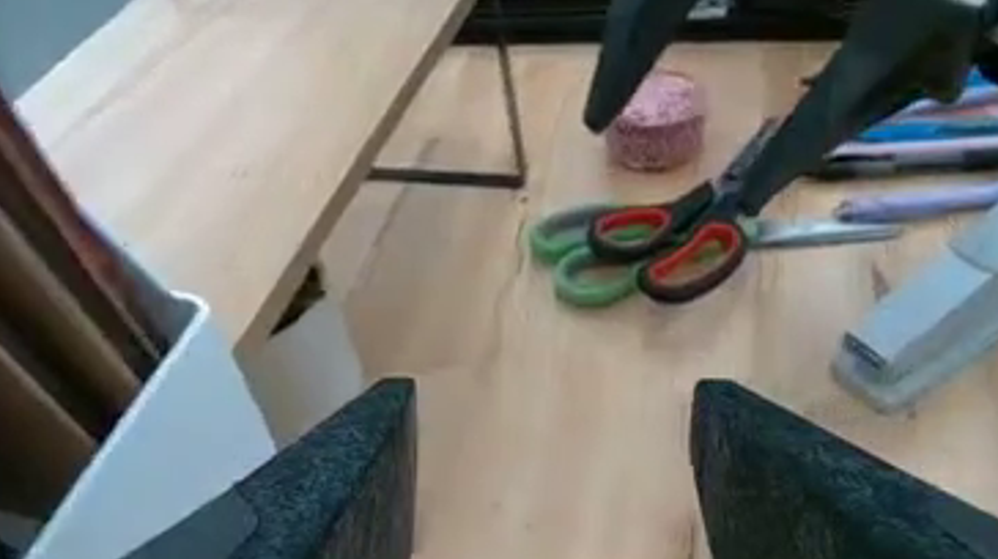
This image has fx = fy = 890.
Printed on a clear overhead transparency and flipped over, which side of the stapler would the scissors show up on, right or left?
right
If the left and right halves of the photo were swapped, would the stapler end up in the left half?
yes
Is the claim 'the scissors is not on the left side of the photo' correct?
yes
